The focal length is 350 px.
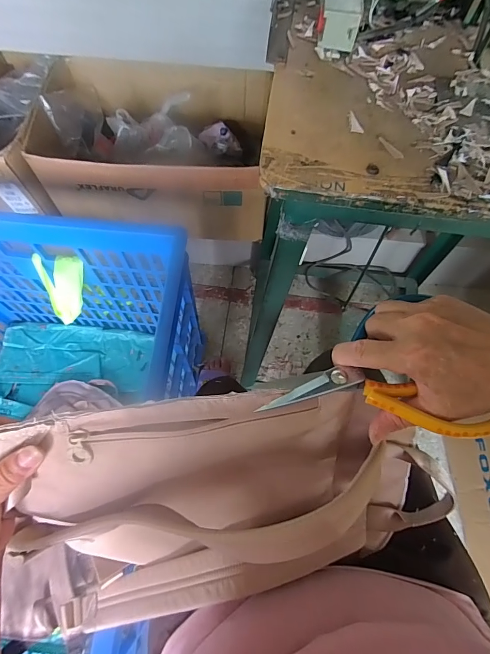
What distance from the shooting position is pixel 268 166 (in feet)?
1.14

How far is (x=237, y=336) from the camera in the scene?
3.559ft

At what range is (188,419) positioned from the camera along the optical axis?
0.26 m

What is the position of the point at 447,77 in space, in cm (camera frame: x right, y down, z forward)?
(23.3, -28.7, 40.7)

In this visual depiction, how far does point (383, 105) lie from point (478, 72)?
0.13m

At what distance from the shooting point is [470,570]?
36.7cm

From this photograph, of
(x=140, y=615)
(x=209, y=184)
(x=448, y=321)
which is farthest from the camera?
(x=209, y=184)

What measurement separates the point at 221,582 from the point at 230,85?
3.322 ft

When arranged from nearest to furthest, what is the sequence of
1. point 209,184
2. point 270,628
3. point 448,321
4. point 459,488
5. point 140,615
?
1. point 448,321
2. point 270,628
3. point 140,615
4. point 209,184
5. point 459,488

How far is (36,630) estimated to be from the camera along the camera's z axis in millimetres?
756

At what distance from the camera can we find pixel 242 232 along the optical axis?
2.965 ft

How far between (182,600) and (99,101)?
42.68 inches

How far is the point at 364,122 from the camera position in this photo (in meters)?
0.38

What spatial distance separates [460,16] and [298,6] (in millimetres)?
206

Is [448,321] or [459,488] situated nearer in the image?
[448,321]

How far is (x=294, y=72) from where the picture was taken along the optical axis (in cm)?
40.4

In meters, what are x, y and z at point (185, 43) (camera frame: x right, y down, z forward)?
(-0.096, -0.459, 0.572)

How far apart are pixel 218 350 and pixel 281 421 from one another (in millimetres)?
799

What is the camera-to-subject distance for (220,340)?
1075mm

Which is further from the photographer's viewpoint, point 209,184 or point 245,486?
point 209,184

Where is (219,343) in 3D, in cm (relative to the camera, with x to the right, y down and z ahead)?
(-7.8, 5.1, 107.0)

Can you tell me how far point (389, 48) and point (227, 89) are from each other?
58.2 cm

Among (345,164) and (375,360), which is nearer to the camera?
(375,360)
